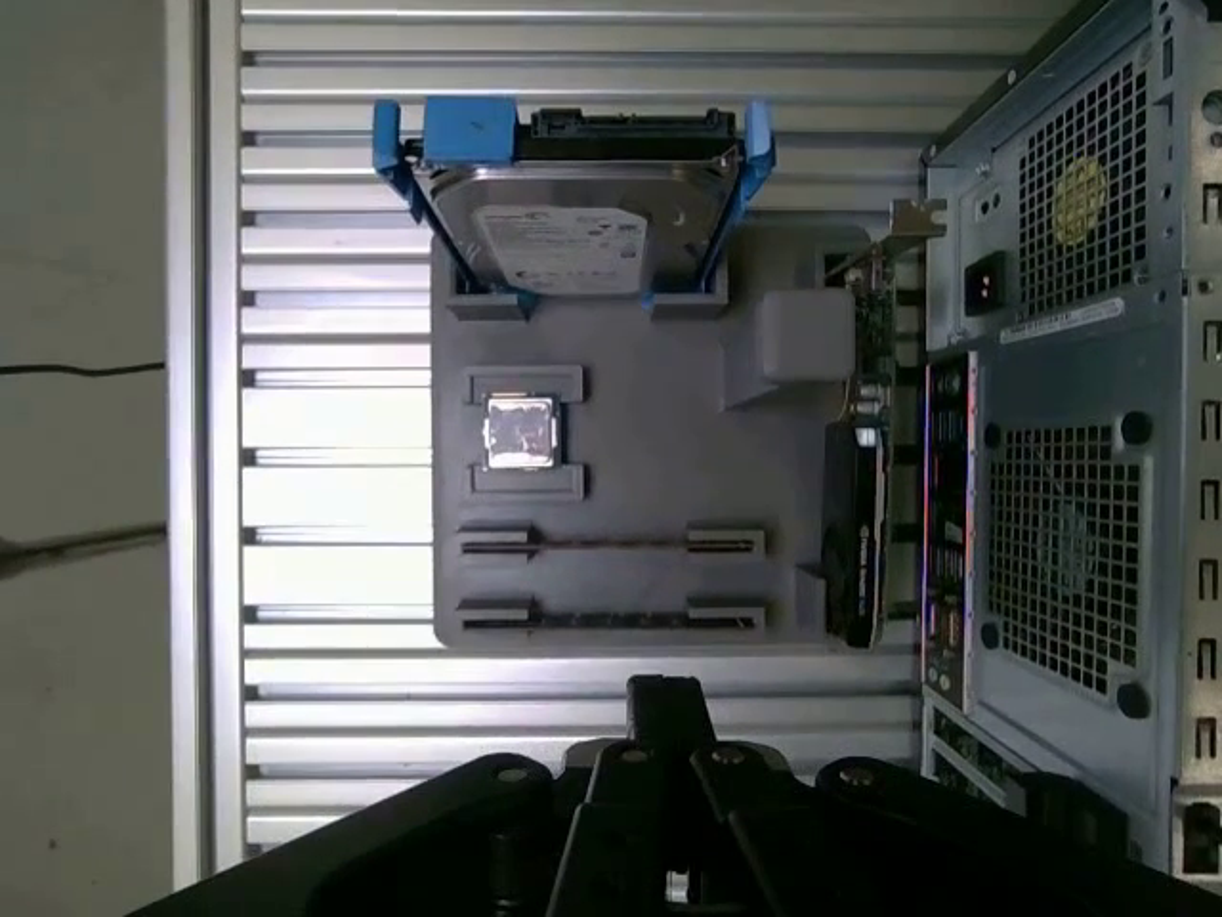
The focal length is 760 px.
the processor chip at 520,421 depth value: 36 cm
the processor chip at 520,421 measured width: 3 cm
